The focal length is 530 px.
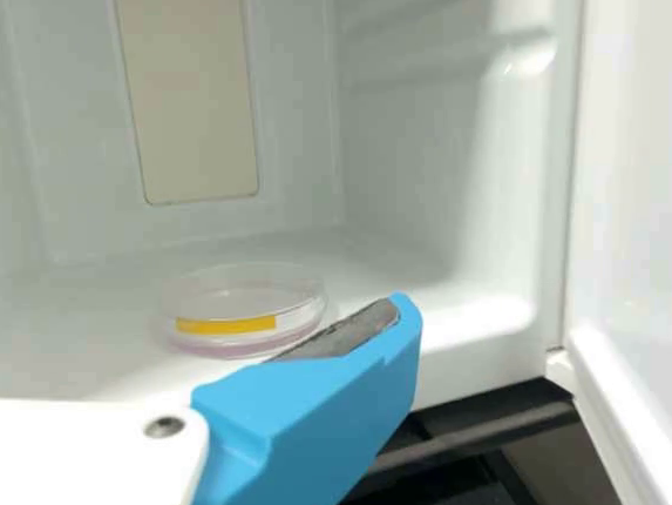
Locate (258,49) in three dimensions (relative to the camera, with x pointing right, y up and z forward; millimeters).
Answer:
(-66, 174, 451)

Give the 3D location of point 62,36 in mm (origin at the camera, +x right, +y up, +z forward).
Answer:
(-214, 169, 411)

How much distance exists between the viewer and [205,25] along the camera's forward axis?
0.435 metres

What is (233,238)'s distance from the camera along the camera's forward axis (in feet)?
1.567

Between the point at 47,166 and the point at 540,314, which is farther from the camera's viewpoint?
the point at 47,166

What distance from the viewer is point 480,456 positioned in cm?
27.9

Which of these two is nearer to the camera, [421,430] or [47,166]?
[421,430]

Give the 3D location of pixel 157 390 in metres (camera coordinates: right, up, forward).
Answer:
(-0.077, -0.060, 0.231)

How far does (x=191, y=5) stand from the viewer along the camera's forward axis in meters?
0.429

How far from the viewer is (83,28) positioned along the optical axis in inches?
16.28

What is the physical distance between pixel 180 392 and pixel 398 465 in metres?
0.107

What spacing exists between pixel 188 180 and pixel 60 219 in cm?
10.8

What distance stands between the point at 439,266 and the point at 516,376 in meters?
0.108

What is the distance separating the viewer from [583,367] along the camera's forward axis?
9.92 inches

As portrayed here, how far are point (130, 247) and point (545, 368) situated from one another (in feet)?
1.143

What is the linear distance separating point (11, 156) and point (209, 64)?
0.169 meters

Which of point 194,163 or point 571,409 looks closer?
point 571,409

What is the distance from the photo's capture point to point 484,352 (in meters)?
0.266

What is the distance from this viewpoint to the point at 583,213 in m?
0.258

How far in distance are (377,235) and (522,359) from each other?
0.664ft

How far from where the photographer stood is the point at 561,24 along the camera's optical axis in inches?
9.81
